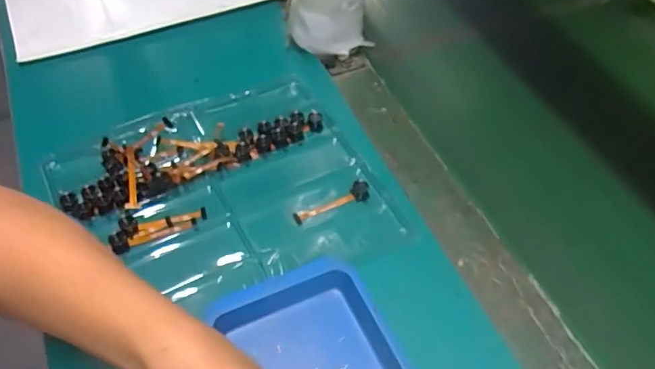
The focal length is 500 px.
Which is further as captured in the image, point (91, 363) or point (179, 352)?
point (91, 363)

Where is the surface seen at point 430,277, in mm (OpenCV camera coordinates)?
(81, 74, 398)

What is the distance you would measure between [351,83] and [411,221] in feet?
0.58

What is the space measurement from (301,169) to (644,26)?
48.5 centimetres

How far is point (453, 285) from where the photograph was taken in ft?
1.30

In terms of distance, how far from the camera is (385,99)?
1.684 feet

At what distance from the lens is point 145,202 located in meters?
0.41

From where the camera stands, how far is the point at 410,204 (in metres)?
0.44

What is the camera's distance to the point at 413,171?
46.1cm

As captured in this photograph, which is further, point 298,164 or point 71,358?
point 298,164

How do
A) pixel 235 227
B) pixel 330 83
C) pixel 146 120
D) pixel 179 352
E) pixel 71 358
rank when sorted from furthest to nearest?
1. pixel 330 83
2. pixel 146 120
3. pixel 235 227
4. pixel 71 358
5. pixel 179 352

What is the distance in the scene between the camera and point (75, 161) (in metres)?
0.44

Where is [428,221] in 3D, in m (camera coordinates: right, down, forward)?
(0.085, 0.032, 0.428)

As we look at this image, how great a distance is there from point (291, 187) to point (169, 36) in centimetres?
24.7

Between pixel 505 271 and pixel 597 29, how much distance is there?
1.300 ft

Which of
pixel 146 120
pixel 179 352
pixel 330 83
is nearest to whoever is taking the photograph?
pixel 179 352

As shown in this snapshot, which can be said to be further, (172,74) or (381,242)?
(172,74)

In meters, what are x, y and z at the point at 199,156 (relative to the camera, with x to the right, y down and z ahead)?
(-0.113, -0.025, 0.440)

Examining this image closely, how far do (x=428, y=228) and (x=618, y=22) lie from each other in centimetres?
42.2

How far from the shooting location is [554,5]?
667 millimetres

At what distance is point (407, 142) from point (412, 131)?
1.3 cm

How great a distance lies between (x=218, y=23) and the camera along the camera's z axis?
0.56 m

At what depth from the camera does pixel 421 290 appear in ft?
1.28
